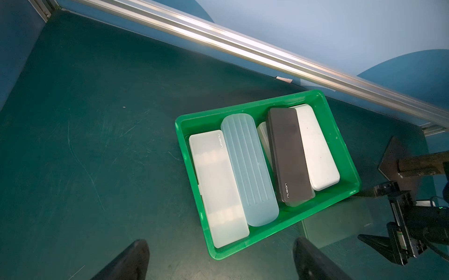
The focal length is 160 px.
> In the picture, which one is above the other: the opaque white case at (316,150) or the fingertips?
The opaque white case at (316,150).
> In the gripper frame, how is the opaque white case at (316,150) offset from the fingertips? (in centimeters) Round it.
Right by 23cm, down by 9cm, forward by 27cm.
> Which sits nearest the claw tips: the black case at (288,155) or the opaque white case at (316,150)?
The black case.
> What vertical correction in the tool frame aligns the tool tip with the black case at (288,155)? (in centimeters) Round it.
Down by 8cm.
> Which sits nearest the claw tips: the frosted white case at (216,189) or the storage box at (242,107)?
The frosted white case.
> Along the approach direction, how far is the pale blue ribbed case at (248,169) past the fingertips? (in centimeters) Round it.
About 20cm.
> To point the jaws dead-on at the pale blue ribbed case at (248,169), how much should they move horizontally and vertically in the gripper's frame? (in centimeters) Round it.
Right by 5cm, down by 10cm.
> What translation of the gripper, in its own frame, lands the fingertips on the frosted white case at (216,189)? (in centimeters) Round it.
Left by 1cm, down by 11cm, forward by 16cm.
